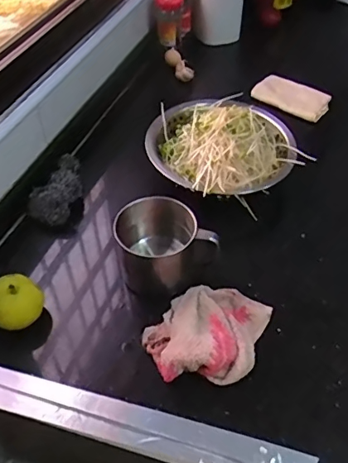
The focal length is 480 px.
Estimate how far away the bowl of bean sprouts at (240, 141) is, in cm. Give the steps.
Edge pixels: (145, 153), (316, 158)
Real span: about 31.3 cm
Span in pixels = sqrt((316 - 145)^2 + (158 - 153)^2) = 171 px
Distance = focal length * real span / span in pixels = 480 * 31.3 / 171 = 87.9 cm
